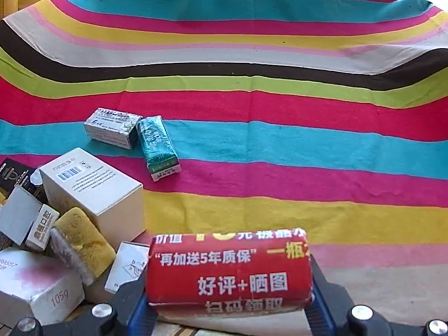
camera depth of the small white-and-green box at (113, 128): 29 cm
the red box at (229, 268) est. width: 3 cm
